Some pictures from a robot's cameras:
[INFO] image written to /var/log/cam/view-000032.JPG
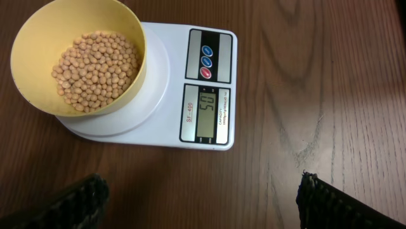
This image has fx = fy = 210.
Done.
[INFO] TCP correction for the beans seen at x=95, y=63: 11.5 centimetres to the left, 2.4 centimetres up
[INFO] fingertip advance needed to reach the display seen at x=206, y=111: 14.5 centimetres
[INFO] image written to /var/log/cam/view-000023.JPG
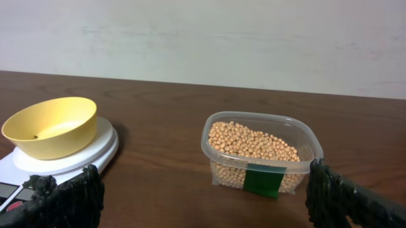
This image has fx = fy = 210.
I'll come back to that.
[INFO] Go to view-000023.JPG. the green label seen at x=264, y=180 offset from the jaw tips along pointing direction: 13.2 centimetres
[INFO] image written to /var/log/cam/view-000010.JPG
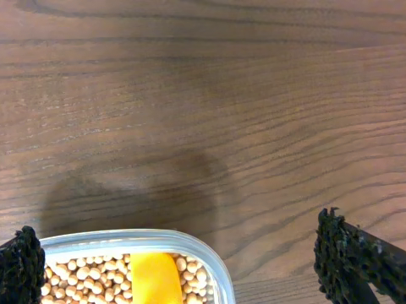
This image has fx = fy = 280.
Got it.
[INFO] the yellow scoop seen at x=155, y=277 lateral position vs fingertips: 1.0 centimetres to the left
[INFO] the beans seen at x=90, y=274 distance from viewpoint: 17.7 centimetres
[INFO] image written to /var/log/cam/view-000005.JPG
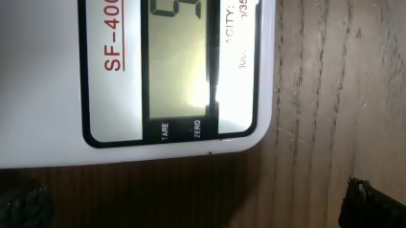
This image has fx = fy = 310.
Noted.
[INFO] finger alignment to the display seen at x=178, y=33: 0.6 centimetres to the left, 4.6 centimetres up
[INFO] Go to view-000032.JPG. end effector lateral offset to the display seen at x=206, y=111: 0.3 centimetres to the right
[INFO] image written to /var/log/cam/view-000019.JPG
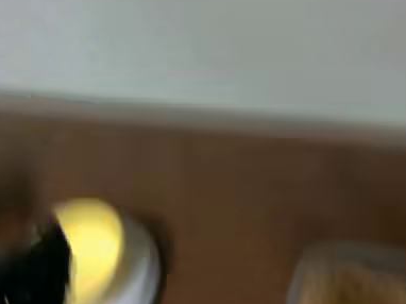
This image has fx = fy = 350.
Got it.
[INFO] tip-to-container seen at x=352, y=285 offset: 11.0 centimetres to the right, 19.5 centimetres down, 15.5 centimetres forward
